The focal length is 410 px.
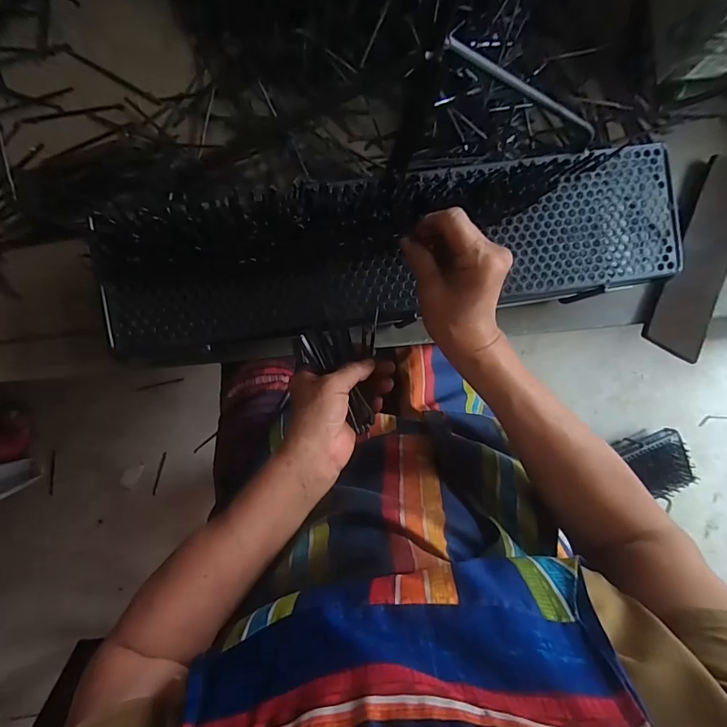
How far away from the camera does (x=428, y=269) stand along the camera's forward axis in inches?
13.44

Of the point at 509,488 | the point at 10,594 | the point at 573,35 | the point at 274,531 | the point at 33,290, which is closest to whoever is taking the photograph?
the point at 274,531

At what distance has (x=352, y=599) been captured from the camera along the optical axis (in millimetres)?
241

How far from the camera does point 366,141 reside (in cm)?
52.7

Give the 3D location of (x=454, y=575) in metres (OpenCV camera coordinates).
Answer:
(0.057, 0.135, 0.250)

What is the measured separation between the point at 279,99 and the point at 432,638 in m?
0.56

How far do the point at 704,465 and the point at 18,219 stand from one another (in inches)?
63.38

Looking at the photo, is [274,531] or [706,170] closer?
[274,531]

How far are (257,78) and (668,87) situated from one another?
509 millimetres

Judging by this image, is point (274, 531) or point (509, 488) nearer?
point (274, 531)

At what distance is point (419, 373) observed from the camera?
1.718 feet

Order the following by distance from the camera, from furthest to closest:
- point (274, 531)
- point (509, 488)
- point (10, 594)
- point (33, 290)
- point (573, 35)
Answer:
point (10, 594)
point (573, 35)
point (33, 290)
point (509, 488)
point (274, 531)

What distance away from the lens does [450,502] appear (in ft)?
1.15

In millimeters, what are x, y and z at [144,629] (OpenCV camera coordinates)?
(-165, 201, 288)

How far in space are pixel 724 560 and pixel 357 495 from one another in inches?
52.23

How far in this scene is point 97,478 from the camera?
886 millimetres

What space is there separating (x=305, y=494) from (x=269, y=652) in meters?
0.13

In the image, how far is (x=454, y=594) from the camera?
0.23 m

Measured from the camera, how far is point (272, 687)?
20.0 cm

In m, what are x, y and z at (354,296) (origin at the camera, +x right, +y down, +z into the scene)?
(-0.011, -0.067, 0.432)

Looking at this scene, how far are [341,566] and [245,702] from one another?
0.11m

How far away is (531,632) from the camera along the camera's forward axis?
0.21 metres

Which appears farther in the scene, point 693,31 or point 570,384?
point 570,384
